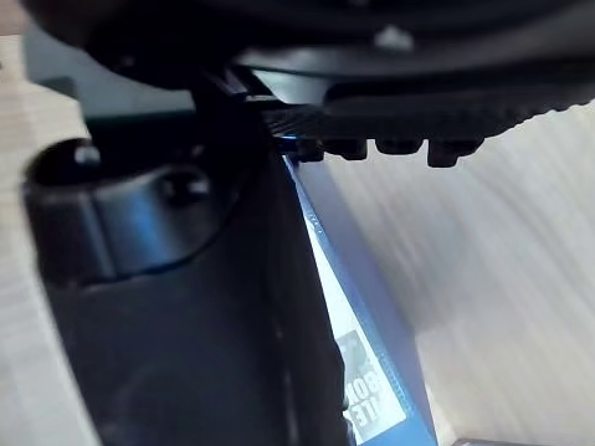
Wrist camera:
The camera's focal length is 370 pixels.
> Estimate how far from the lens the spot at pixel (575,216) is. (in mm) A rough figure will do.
193 mm
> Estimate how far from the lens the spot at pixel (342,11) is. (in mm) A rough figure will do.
44 mm
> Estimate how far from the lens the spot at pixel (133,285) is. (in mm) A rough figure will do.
52 mm
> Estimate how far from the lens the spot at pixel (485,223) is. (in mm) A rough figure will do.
245 mm
